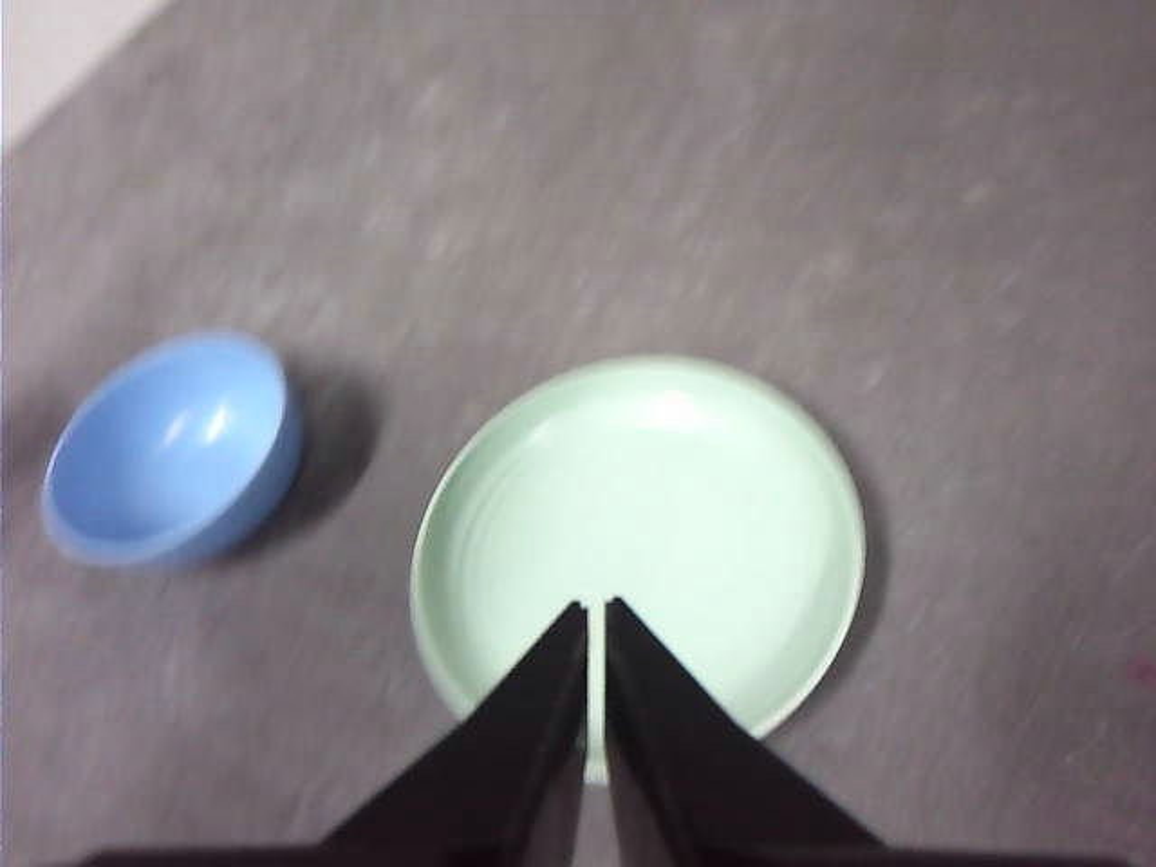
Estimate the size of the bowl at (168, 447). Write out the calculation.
Real span ≈ 13.4 cm
Edges: (46, 477), (301, 426)
Span in pixels = √((301 − 46)² + (477 − 426)²) = 260 px
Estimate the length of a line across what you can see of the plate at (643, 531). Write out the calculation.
Real span ≈ 20.1 cm
Edges: (446, 471), (835, 657)
Span in pixels = √((835 − 446)² + (657 − 471)²) = 431 px
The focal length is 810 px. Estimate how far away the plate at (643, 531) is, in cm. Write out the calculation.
Depth = focal length × real span ÷ span in pixels = 810 × 20.1 ÷ 431 = 37.8 cm
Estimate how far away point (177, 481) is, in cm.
47.5
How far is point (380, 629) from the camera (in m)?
0.40
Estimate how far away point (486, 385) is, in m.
0.47
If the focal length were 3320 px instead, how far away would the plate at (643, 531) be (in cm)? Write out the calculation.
Depth = focal length × real span ÷ span in pixels = 3320 × 20.1 ÷ 431 = 154.8 cm
